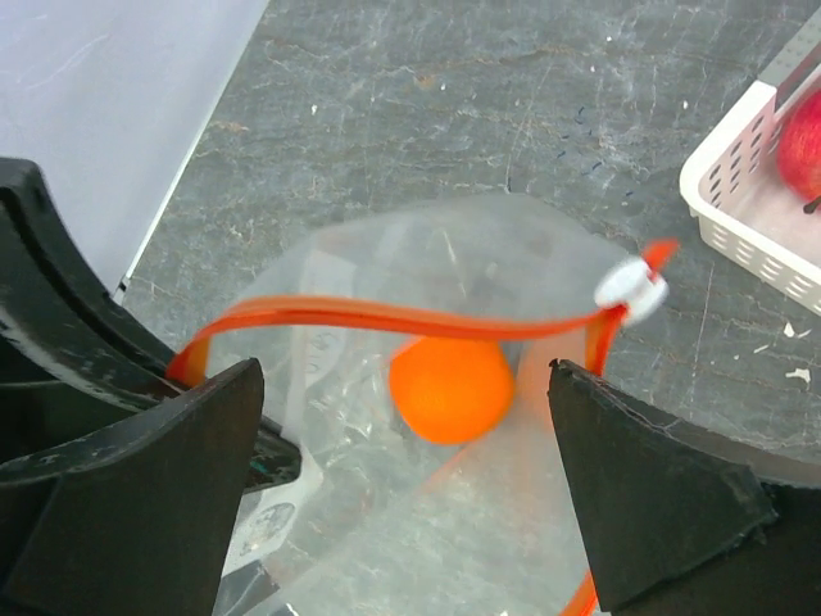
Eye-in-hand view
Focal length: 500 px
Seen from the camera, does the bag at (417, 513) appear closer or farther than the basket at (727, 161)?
Farther.
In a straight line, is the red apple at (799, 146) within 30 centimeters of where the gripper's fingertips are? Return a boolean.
True
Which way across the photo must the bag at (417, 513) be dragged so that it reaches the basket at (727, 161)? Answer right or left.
Right.
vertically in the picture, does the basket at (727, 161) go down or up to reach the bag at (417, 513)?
Down.
